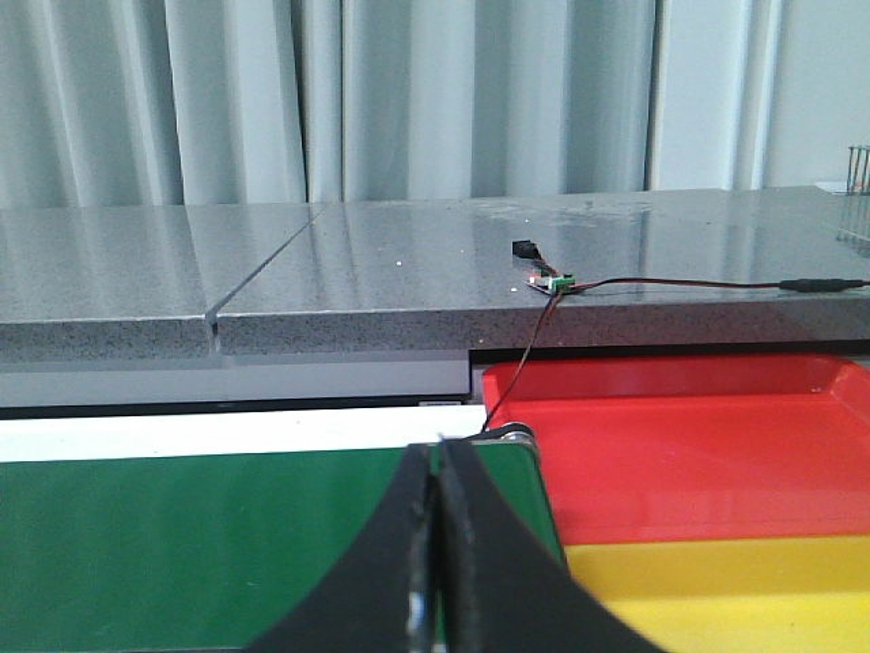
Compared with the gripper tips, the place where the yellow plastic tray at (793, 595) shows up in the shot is lower.
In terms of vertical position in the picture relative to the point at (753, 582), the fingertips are further up.
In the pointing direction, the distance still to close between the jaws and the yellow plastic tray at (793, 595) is 19.4cm.
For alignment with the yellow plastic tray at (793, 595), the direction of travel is right.
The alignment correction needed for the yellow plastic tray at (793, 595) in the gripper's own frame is 19.3cm right and 20.3cm down.
